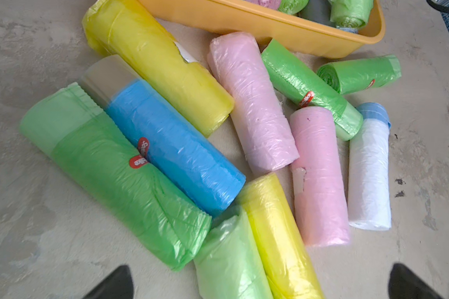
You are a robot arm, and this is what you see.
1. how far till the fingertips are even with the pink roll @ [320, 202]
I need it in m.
0.130 meters along the approach axis.
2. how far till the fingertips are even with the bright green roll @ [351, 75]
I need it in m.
0.266 meters along the approach axis.
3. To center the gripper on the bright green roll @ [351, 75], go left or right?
That's right.
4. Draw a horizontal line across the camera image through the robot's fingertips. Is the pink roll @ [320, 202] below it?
No.
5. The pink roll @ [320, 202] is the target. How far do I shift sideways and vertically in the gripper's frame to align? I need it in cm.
Move 5.5 centimeters to the right and 8.6 centimeters down.
